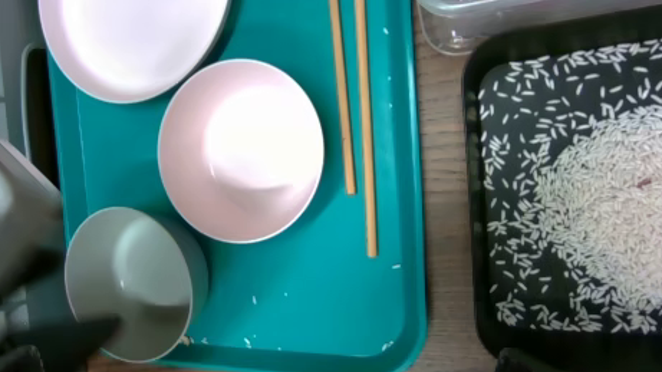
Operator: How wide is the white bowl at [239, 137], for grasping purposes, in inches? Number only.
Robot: 4.5
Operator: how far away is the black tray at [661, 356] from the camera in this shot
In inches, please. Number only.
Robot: 10.3
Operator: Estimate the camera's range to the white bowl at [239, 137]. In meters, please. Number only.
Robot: 0.347
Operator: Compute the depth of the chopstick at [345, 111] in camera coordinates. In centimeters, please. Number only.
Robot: 31.7
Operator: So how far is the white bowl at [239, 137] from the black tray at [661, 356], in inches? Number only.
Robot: 11.5
